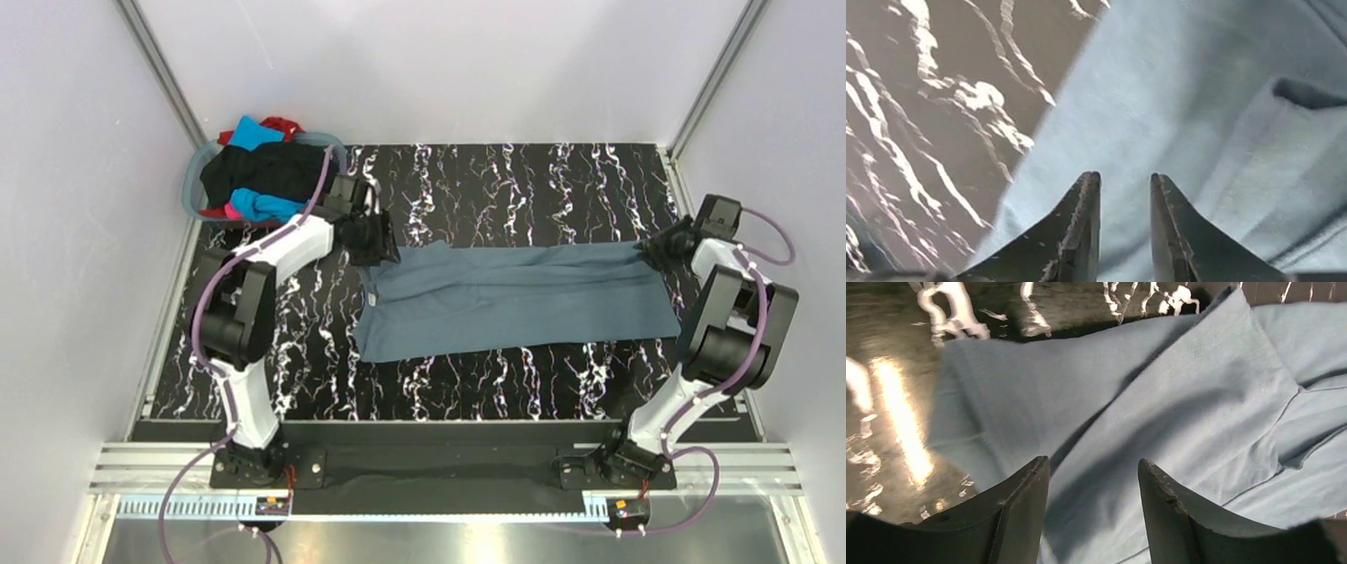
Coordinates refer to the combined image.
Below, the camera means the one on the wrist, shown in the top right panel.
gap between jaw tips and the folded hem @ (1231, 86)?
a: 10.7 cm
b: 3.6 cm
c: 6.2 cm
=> c
